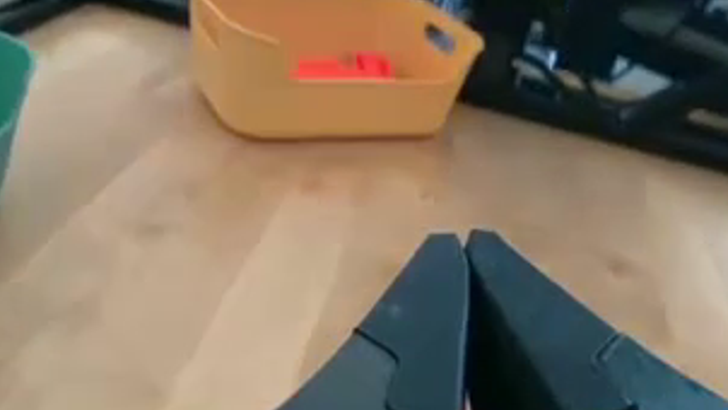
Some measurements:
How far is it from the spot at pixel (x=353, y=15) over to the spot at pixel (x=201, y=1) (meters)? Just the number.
0.164
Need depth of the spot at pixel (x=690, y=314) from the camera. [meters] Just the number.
0.459
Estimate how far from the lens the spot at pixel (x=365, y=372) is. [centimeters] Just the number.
6.9
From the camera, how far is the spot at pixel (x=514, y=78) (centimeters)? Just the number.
68.4
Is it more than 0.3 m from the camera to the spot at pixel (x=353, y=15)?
Yes.
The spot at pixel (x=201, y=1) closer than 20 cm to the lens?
No.
